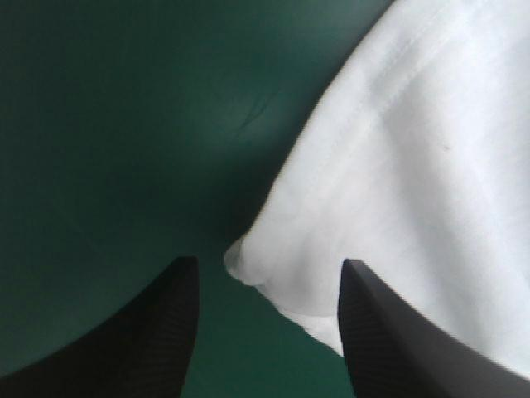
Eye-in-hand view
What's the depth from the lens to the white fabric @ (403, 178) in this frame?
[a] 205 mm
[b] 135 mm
[b]

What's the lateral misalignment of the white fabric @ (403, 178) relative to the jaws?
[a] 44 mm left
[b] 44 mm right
[b]

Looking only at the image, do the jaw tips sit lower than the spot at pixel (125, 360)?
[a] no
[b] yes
[a]

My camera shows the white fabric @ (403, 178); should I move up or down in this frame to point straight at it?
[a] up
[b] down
[a]

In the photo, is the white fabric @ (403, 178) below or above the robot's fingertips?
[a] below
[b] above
[b]

